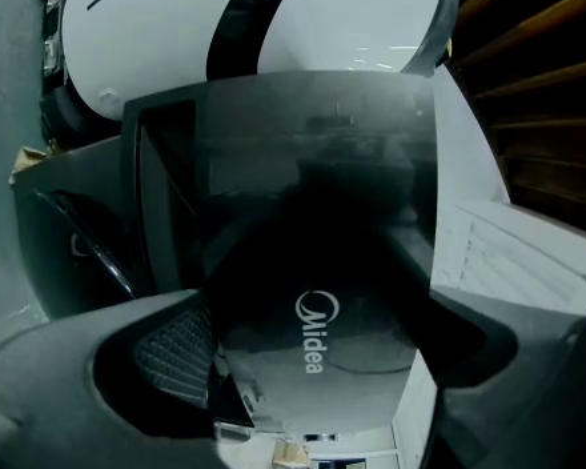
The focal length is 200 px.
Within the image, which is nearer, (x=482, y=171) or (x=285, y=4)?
(x=285, y=4)

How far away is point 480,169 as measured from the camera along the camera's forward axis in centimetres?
123.8

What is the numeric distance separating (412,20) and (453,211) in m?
3.12

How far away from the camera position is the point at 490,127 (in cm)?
96.8

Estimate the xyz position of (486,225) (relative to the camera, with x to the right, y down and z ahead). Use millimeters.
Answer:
(1966, 12, 1532)

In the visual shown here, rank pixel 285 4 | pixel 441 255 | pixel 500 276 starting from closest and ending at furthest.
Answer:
pixel 285 4, pixel 500 276, pixel 441 255

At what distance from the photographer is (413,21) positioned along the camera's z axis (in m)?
0.16

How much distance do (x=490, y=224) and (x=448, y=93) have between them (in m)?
1.37

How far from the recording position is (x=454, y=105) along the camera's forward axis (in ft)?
3.48

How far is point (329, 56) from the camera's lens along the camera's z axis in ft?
0.83

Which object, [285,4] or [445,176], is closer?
[285,4]

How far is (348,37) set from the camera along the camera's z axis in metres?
0.21

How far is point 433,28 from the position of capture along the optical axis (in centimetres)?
16.5

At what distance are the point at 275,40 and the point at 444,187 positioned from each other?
178.8 cm

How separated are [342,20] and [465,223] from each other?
296.9cm

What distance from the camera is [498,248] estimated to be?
159.3 cm

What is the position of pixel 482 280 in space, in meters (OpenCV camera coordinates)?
(2.287, 0.702, 1.892)

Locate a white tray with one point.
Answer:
(528,251)
